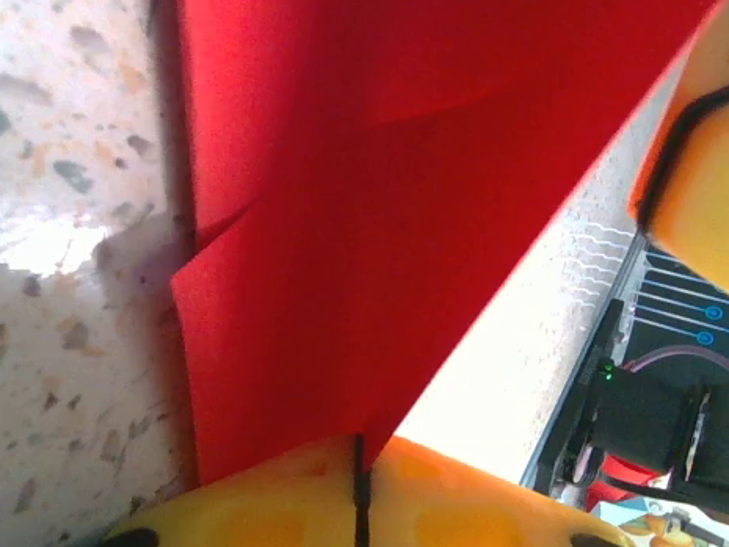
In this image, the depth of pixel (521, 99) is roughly 8 centimeters.
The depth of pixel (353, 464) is 8 centimeters.
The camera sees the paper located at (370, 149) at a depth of 8 centimeters.
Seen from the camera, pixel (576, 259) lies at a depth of 29 centimeters.
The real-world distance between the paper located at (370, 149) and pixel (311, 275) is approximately 2 centimeters.
